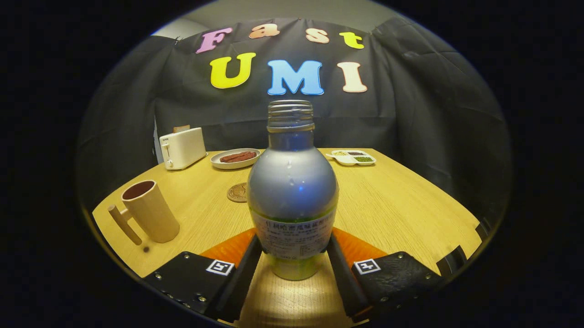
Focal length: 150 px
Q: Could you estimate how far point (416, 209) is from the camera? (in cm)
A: 21.5 cm
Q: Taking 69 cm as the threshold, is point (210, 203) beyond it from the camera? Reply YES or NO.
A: NO
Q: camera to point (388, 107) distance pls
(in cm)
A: 67.6 cm
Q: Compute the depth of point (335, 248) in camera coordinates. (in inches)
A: 4.0 in
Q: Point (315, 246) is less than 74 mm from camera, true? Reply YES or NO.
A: NO
